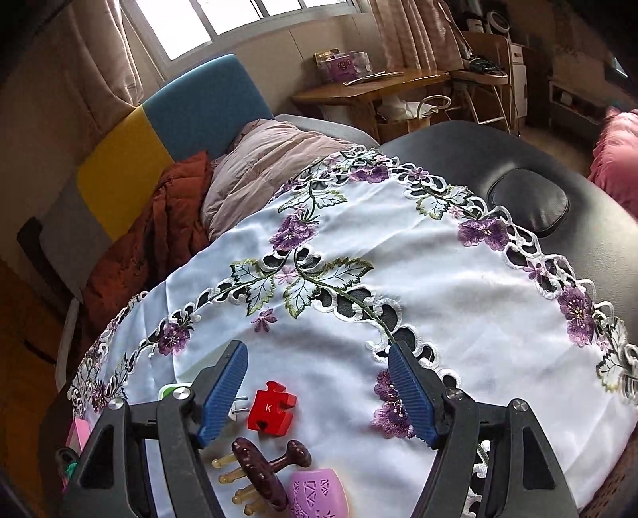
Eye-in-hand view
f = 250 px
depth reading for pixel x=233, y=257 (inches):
12.9
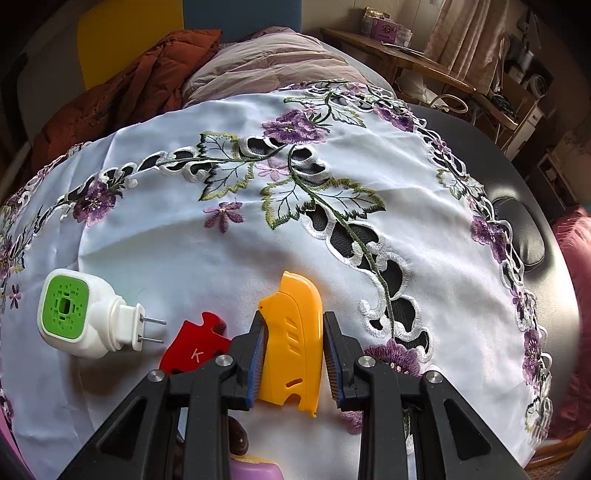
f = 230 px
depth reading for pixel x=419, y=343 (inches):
4.8
